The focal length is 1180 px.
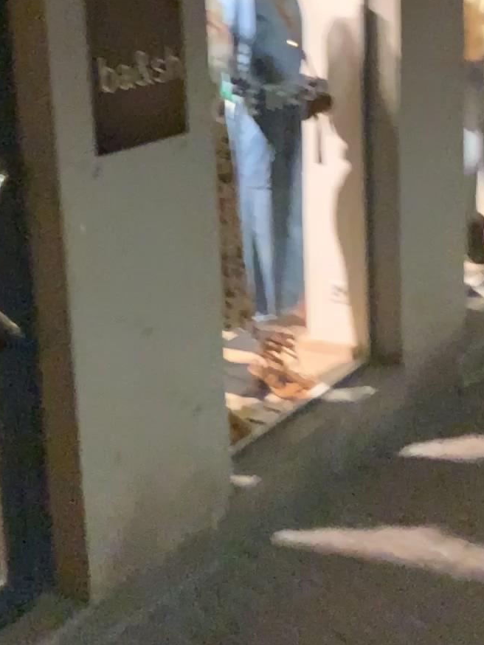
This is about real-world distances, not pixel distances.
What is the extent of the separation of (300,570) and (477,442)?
127cm

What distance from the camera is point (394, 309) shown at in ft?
15.2

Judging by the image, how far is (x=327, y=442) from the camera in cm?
421

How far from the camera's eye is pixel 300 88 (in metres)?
4.15

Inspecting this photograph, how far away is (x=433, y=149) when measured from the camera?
4601 mm

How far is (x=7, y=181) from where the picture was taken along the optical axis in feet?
9.34

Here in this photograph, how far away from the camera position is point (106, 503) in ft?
10.4

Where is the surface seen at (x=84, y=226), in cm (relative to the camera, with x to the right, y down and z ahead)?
(-39, -24, 293)

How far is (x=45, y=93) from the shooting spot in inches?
109

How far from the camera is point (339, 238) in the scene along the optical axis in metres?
4.63

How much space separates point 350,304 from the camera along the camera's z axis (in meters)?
4.74

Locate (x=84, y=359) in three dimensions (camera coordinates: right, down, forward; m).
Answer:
(-0.40, 0.09, 3.01)

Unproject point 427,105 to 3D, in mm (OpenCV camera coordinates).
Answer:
(722, -843, 4535)
